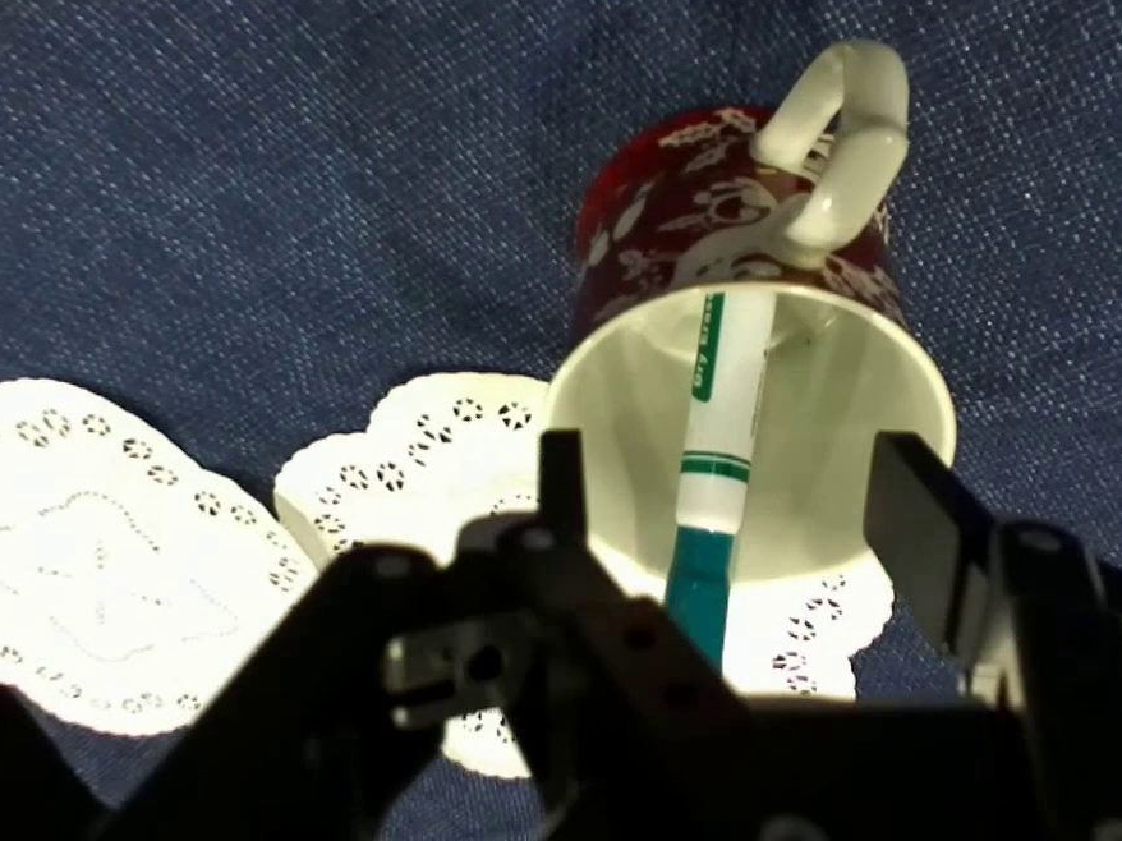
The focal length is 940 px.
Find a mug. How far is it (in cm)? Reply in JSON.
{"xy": [667, 223], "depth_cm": 21.1}
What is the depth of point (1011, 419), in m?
0.308
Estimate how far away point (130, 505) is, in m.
0.373
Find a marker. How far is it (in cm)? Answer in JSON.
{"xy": [731, 412], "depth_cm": 22.4}
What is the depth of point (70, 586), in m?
0.410
